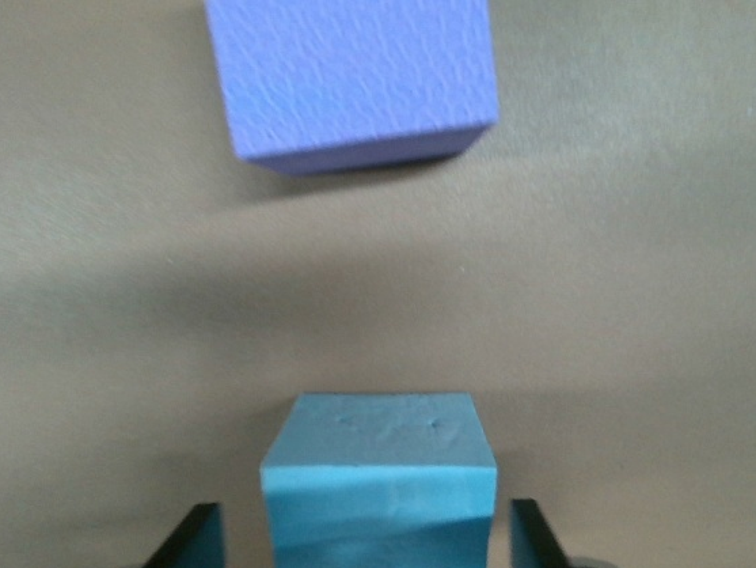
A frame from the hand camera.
Along the gripper's own axes, the purple block near [349, 83] is offset from the fingertips by 0.1 centimeters to the left, 11.8 centimeters up and 3.8 centimeters back.
The left/right displacement of the blue block near [376, 523] relative to the tool tip is 0.4 centimeters to the right.
